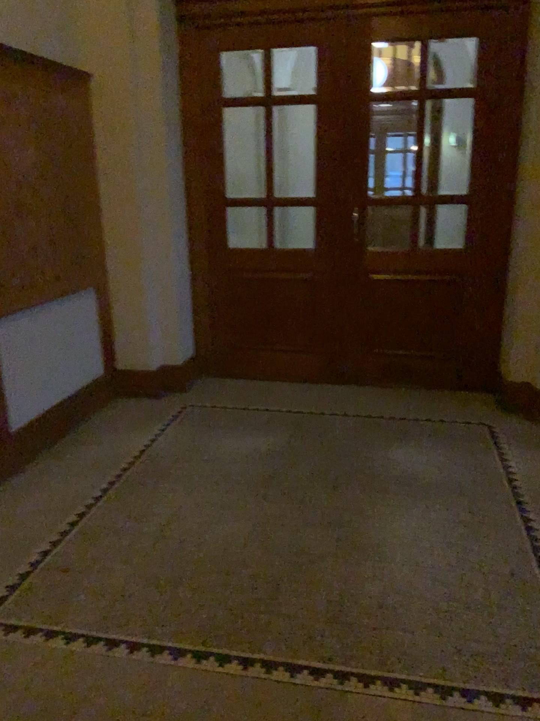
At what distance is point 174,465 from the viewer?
135 inches

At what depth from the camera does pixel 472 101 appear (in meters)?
4.07

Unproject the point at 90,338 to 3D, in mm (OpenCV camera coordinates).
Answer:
(-1227, -100, 4129)

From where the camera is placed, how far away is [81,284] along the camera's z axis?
3.97 metres

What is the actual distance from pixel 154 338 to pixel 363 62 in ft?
8.05

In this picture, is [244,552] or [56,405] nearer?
[244,552]

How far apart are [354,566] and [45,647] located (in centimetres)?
122

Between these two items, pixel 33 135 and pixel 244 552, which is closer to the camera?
pixel 244 552

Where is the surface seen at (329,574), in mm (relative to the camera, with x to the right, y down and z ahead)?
(246, 904, 2453)

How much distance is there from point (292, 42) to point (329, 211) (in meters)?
1.19

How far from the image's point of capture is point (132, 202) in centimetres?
420

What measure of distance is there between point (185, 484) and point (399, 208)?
254 cm

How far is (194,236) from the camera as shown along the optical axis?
467cm

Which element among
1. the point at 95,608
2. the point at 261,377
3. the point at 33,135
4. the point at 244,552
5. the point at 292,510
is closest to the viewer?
the point at 95,608

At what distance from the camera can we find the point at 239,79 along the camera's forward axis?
14.3 ft

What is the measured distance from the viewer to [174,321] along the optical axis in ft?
15.1

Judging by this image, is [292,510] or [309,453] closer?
[292,510]

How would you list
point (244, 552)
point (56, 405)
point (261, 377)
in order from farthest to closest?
point (261, 377)
point (56, 405)
point (244, 552)

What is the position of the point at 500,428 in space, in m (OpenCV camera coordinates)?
(1.50, 0.49, 3.89)

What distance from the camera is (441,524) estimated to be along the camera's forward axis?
2.80 m

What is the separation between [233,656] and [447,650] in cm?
73

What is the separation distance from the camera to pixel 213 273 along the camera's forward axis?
478 cm

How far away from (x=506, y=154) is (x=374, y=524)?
2.75 metres
